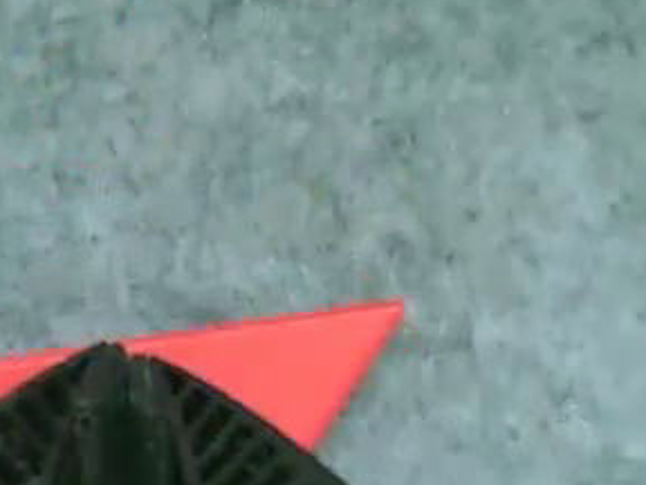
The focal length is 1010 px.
What is the depth value of the surface at (362, 84)?
a: 0.302 metres b: 0.139 metres c: 0.064 metres d: 0.030 metres
b
So how far away from us is the surface at (377, 306) in this picture?
a: 0.071 metres b: 0.133 metres
b
Could you tell me how far apart the surface at (362, 84) and the surface at (279, 63) really are?
0.012 metres.
Can you tell how far the surface at (330, 46) is from the camera?
a: 0.075 metres b: 0.140 metres
b
Estimate how far from the lens the surface at (346, 456) is.
a: 0.076 metres b: 0.132 metres c: 0.228 metres
b
Estimate depth: the surface at (279, 63).
a: 0.280 metres b: 0.068 metres c: 0.138 metres d: 0.567 metres
c
I'd like to know the distance between the surface at (512, 333) and the surface at (346, 456).
a: 0.017 metres b: 0.027 metres
b
Give me the range from the camera to the surface at (229, 180).
a: 0.134 metres b: 0.095 metres
a
